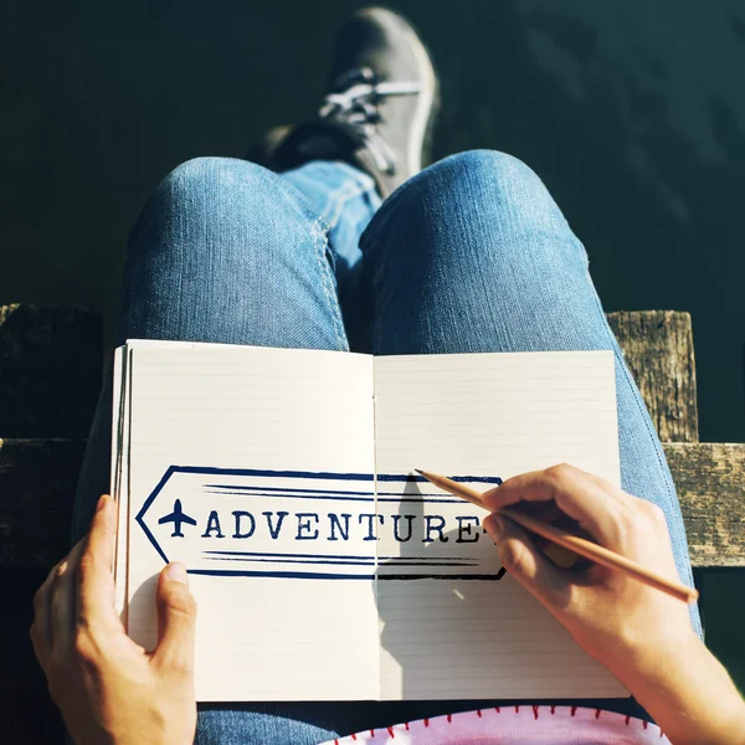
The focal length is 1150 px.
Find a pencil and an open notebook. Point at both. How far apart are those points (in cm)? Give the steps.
Pencil: at (570, 540), depth ≈ 57.3 cm
Open notebook: at (347, 515), depth ≈ 62.5 cm
Gap across the image ≈ 11.2 cm
Depth gap = 62.5 − 57.3 = 5.2 cm
Total distance = √(gap across the image² + depth gap²) = √(11.2² + 5.2²) = 12.3 cm
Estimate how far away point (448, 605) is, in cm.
62.5
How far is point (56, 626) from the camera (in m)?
0.58
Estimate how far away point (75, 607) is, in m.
0.58
